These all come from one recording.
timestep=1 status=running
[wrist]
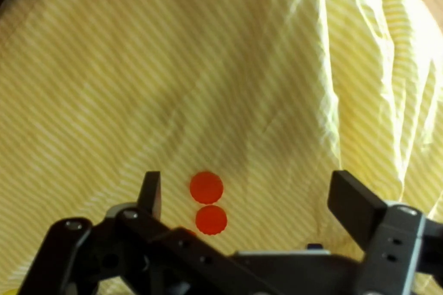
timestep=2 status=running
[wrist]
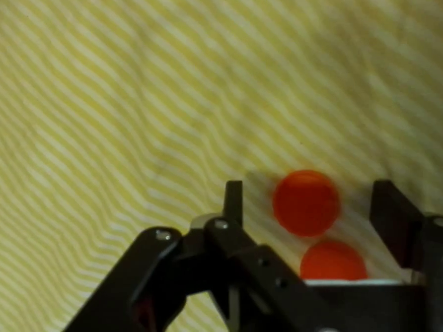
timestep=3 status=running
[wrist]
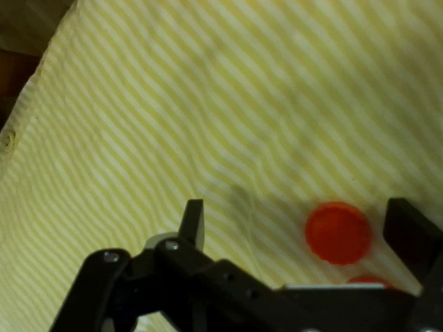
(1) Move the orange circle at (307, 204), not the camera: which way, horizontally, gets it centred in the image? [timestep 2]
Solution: Left.
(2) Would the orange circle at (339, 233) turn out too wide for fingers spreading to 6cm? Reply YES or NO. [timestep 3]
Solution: NO.
